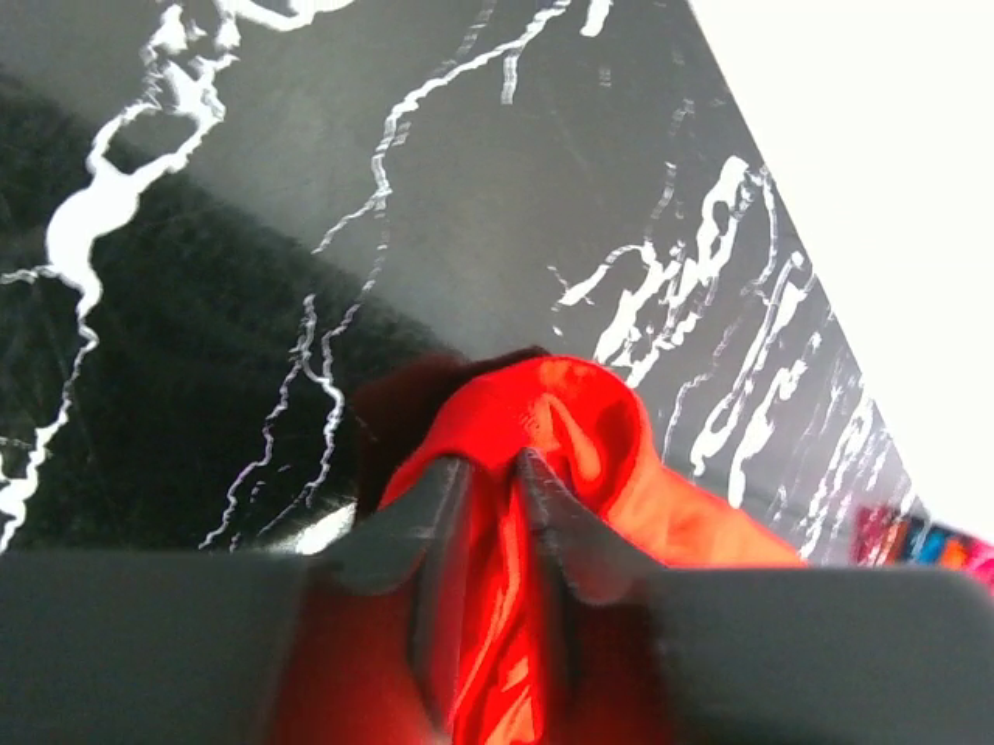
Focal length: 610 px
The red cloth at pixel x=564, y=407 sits 1.0 inches from the gripper's fingertips.
